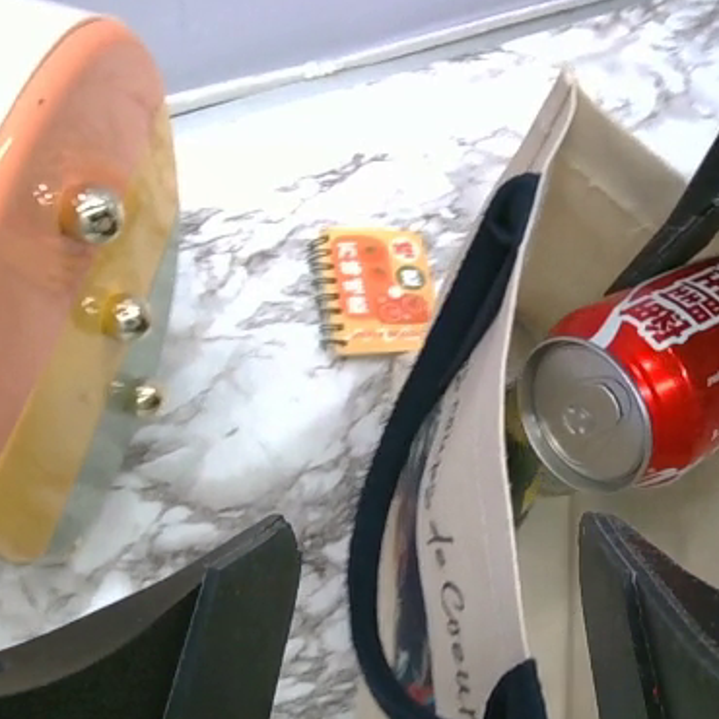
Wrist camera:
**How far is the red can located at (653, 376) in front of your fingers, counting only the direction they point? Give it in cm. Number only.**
7.5

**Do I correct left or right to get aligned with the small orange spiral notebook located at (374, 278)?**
left

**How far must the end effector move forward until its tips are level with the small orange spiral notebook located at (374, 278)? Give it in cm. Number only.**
35.8

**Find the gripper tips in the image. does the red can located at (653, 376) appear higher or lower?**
higher

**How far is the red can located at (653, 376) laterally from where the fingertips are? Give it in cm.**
right: 6.1

